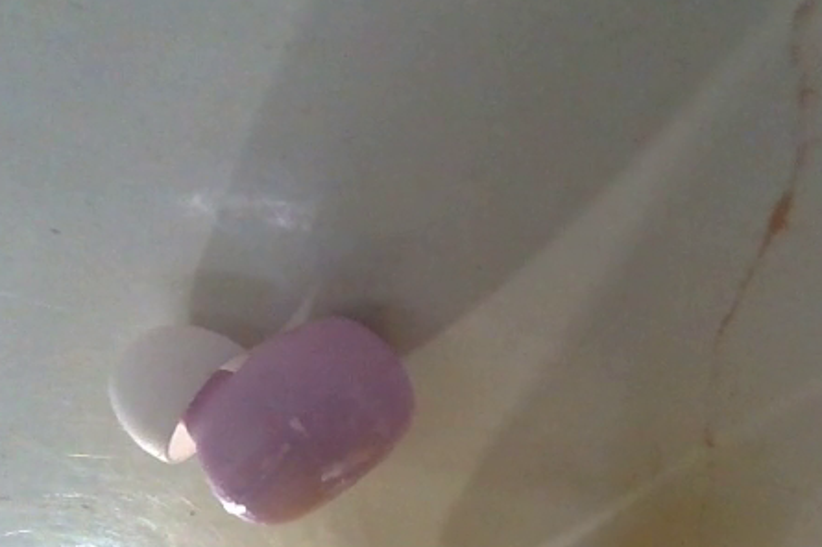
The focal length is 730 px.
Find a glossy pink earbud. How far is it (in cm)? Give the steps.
Pixel: (287, 420)
Opposite edges: (126, 430), (410, 414)
Span in pixels = √((410 − 126)² + (430 − 414)²) = 284 px
Physical span ≈ 2.5 cm
Depth = focal length × physical span ÷ span in pixels = 730 × 2.5 ÷ 284 = 6.4 cm
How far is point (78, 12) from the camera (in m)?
0.052
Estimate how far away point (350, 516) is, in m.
0.084
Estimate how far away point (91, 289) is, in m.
0.068
